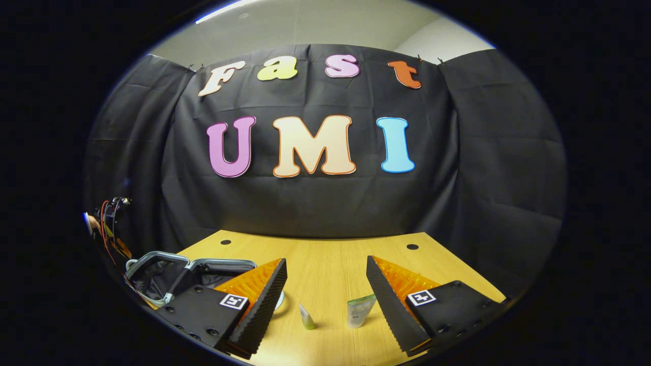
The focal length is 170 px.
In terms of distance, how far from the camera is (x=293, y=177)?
0.689 m

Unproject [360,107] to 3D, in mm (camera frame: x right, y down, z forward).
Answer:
(162, -440, 681)

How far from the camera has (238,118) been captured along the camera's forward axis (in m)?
0.648

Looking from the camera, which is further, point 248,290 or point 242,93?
point 242,93

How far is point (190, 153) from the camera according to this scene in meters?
0.655

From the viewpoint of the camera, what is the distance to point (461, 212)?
66.8 centimetres

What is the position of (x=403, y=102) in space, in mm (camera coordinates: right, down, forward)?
(402, -505, 674)

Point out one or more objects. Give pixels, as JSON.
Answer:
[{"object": "green tube", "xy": [358, 311]}, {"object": "small tube", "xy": [306, 317]}]

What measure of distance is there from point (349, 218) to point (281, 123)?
578mm

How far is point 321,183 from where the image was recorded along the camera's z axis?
0.697 m

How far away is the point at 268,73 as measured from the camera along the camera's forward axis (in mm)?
654

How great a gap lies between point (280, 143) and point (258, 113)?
22.5 cm

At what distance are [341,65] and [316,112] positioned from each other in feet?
1.346

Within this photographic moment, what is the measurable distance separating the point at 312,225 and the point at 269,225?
20.7 cm

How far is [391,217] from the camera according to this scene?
2.392 feet

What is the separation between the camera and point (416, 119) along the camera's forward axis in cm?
67.9

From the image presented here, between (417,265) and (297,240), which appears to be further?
(297,240)
